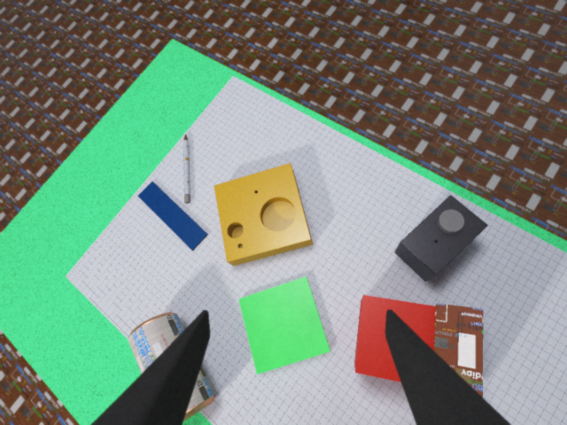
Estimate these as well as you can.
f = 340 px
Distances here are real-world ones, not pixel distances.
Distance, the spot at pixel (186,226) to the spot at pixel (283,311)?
19.6 cm

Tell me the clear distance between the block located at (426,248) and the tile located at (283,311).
12.1 cm

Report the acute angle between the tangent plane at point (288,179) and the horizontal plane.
0 deg

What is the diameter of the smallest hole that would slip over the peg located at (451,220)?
2.6 cm

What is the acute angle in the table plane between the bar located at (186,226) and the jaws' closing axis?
43 deg

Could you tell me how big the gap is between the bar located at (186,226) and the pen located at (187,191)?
1.0 cm

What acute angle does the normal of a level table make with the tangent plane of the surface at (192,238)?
90 deg

